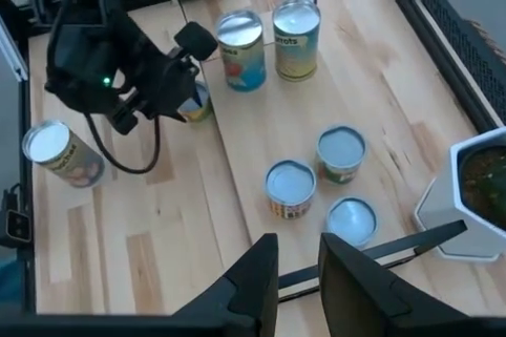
fingertip plane to the white hexagonal pot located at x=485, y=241 (centimetres) = 24.5
sideways offset of the white hexagonal pot from fingertips (centimetres; positive means left) = -23.8
